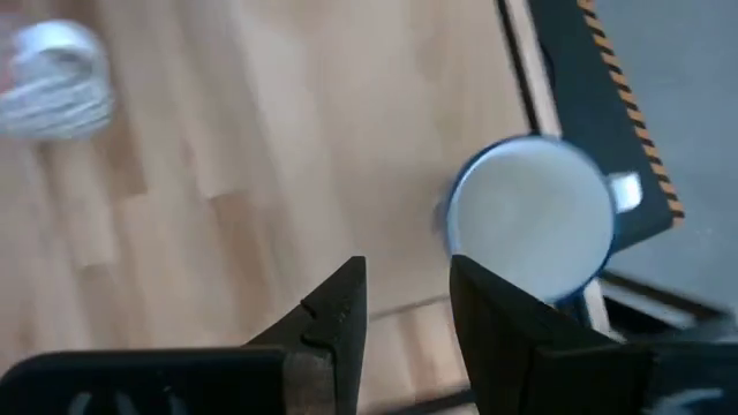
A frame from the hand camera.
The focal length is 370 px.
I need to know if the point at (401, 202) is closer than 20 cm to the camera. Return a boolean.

false

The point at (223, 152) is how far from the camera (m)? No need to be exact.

approx. 0.33 m

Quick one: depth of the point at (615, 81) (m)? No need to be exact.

approx. 1.14 m

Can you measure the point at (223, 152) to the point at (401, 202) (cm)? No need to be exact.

approx. 17 cm

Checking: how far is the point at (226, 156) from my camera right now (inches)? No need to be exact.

approx. 13 in

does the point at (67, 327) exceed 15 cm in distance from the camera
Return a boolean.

true

